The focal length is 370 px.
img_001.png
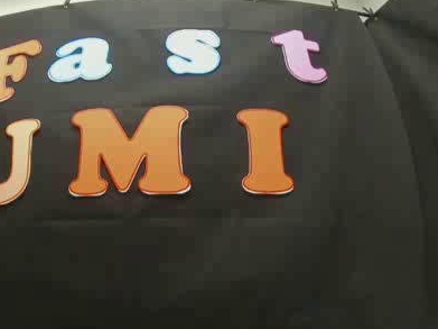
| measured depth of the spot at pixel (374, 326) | 106.2 centimetres |
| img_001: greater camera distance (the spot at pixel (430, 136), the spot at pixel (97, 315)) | the spot at pixel (430, 136) |
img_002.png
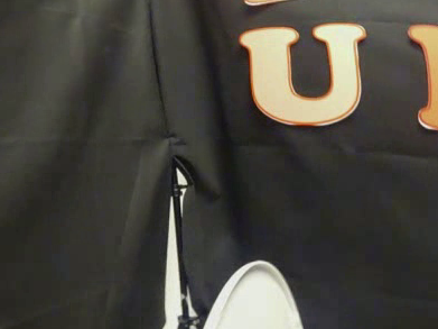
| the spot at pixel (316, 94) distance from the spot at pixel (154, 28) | 63.1 centimetres |
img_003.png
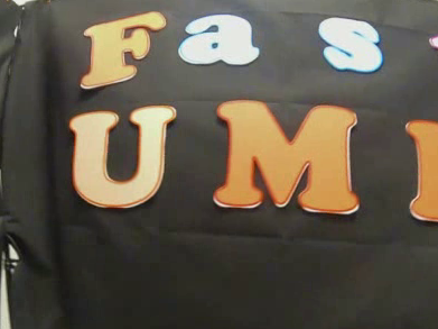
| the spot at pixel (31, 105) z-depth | 128.3 centimetres |
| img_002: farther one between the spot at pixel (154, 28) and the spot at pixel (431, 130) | the spot at pixel (154, 28) |
